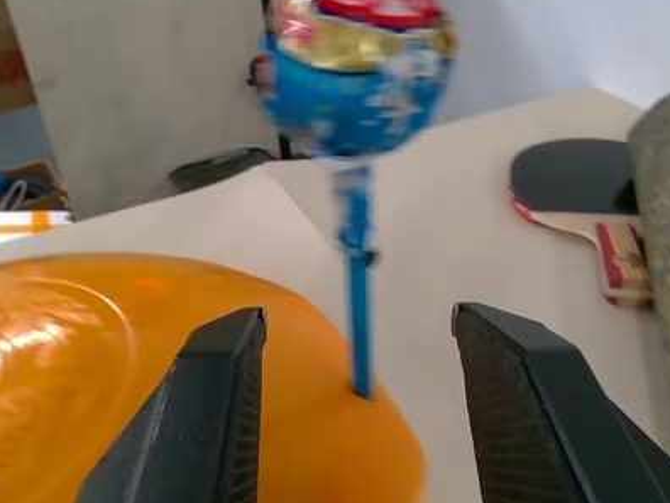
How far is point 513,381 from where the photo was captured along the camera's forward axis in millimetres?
77

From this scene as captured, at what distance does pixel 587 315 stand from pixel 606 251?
0.212 feet

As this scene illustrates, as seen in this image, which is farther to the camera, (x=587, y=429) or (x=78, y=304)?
(x=78, y=304)

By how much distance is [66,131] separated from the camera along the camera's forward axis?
98.7 cm

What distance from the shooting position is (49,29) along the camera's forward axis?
3.003 feet

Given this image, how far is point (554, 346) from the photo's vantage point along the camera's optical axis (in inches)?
3.09

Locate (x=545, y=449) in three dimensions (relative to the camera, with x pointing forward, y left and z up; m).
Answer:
(0.067, -0.021, -0.020)

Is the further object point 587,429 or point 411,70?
point 411,70

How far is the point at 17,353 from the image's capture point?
0.417ft

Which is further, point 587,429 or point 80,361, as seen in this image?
point 80,361

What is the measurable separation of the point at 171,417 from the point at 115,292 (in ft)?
0.257

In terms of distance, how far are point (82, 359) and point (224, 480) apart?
0.070 meters

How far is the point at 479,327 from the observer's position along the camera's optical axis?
0.092 metres

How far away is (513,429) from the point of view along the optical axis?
0.077 m

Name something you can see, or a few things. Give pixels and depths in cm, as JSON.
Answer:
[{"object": "blue lollipop", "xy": [357, 56], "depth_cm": 13.3}]

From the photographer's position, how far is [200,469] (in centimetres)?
6.2

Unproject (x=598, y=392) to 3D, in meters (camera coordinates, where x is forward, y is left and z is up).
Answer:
(0.071, -0.028, -0.015)

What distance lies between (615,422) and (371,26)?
9.3cm
